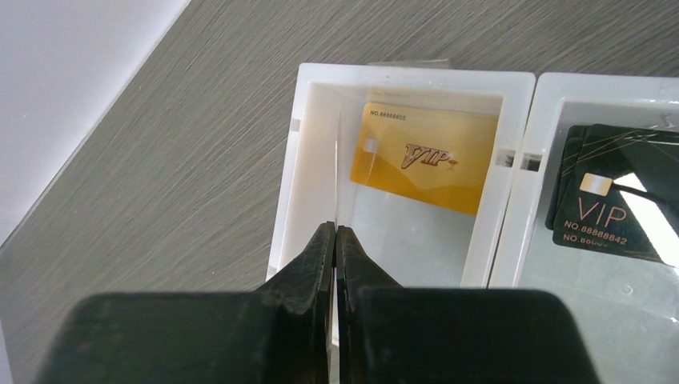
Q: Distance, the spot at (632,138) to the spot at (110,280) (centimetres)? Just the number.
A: 56.5
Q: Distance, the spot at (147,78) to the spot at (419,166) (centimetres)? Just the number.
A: 35.9
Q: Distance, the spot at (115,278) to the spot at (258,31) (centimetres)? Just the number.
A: 37.9
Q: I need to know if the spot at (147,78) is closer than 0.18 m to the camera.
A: nope
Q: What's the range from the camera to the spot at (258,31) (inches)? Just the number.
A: 12.4
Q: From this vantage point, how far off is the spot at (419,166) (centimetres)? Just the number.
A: 21.0
